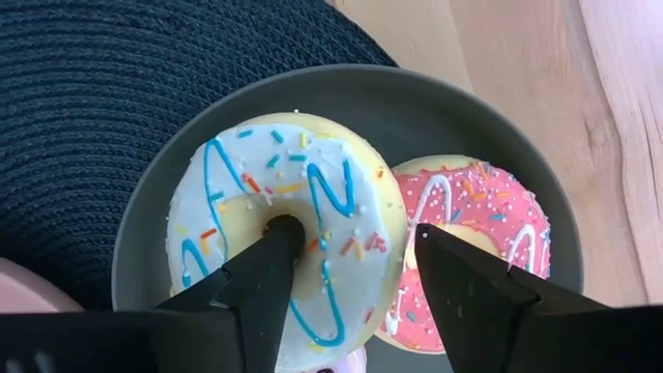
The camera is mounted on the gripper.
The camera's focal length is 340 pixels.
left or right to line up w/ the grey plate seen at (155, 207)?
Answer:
Left.
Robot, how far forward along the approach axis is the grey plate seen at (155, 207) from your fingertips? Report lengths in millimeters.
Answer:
37 millimeters.
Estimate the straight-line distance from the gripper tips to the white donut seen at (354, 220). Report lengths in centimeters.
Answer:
1.4 centimeters.
